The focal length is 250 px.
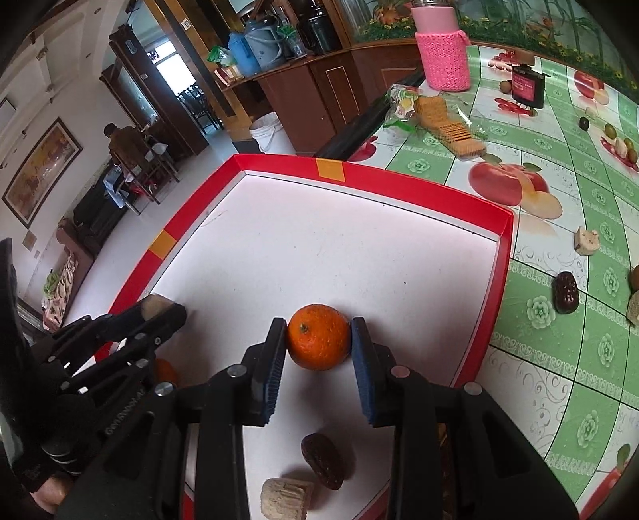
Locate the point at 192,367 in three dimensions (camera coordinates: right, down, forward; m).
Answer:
(-0.087, 0.072, 0.147)

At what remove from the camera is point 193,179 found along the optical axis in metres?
2.411

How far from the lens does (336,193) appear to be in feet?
0.621

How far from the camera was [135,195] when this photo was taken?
114.76 inches

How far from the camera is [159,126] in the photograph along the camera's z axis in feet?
8.726

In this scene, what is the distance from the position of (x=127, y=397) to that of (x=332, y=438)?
10.1 centimetres

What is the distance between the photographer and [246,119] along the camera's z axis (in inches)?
66.09

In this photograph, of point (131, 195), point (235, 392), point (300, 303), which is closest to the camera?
point (235, 392)

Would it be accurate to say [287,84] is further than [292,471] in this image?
Yes

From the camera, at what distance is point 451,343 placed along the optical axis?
0.108 m

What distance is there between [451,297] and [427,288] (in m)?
0.016

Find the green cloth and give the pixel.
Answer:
(539, 360)

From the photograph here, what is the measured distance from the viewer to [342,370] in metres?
0.119

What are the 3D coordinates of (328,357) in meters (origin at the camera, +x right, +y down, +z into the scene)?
(0.005, 0.042, 0.104)

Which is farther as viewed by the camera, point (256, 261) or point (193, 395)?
point (256, 261)

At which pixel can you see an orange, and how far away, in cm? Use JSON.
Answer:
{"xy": [318, 336], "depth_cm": 10.4}

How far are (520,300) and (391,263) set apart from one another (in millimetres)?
87

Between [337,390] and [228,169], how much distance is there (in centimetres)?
22.9

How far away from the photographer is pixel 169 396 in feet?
0.201

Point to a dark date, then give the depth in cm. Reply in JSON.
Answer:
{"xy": [324, 460], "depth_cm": 8.5}
